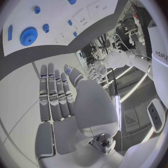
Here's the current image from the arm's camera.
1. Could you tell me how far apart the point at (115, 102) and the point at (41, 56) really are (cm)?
86.0 centimeters
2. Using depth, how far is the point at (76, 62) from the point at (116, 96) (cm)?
100.1 centimeters
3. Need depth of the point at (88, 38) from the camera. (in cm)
48.0 centimeters
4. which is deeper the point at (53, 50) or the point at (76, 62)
the point at (76, 62)
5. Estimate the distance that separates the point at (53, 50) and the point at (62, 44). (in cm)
7.7 centimeters
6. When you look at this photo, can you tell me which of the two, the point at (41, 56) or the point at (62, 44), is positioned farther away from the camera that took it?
the point at (62, 44)
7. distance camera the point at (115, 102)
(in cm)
60.4 centimeters
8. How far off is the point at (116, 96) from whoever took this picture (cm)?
64.0 centimeters
